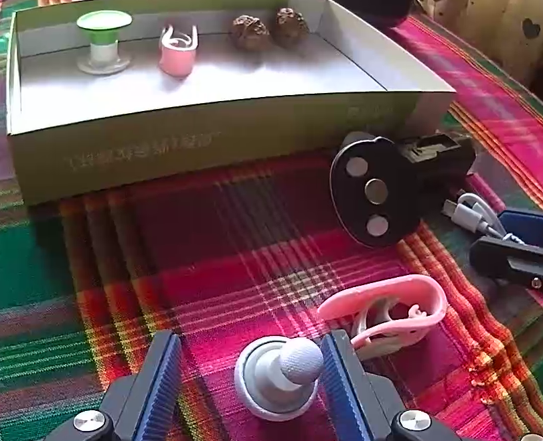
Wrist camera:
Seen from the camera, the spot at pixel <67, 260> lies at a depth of 13.7cm.
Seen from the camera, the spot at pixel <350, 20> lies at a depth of 28.8cm.
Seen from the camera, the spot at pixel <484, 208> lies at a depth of 19.6cm.
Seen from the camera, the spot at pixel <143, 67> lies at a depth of 23.1cm.
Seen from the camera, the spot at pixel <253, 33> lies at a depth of 25.7cm.
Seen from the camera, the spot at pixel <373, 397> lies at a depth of 8.5cm.
